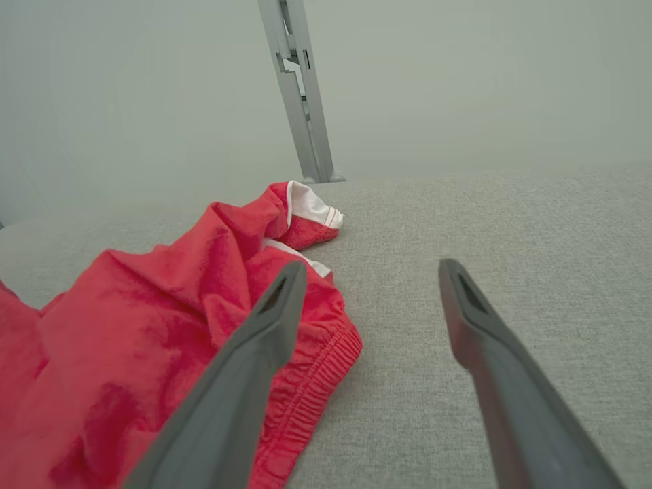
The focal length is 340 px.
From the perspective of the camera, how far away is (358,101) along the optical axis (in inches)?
26.95

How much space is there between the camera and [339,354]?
175mm

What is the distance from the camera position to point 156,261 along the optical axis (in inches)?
7.76

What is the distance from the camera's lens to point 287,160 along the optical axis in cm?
78.9

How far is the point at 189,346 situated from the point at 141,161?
81.9 cm

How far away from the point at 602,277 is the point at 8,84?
1158mm

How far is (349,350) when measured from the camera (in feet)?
0.59

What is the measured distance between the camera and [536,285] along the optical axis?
0.716 feet

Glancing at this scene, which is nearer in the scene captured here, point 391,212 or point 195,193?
point 391,212

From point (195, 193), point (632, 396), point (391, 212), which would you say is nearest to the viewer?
point (632, 396)

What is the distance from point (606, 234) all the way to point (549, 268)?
0.07m

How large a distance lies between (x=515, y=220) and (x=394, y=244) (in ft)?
0.37

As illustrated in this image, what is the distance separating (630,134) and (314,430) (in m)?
0.83

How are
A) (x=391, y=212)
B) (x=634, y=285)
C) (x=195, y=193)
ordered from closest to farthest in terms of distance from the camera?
(x=634, y=285) → (x=391, y=212) → (x=195, y=193)

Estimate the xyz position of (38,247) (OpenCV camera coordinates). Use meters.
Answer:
(-0.346, 0.004, 0.430)

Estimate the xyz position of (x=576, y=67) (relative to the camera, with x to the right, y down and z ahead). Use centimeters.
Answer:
(46.7, -33.1, 56.9)

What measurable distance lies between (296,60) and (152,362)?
2.163 ft

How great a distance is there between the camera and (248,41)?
2.172 ft

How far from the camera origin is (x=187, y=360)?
0.17m

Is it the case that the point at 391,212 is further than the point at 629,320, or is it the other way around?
the point at 391,212

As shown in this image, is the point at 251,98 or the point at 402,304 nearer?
the point at 402,304

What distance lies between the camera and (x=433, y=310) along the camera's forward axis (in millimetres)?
219

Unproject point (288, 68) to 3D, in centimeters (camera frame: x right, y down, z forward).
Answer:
(-7.2, -35.3, 67.6)
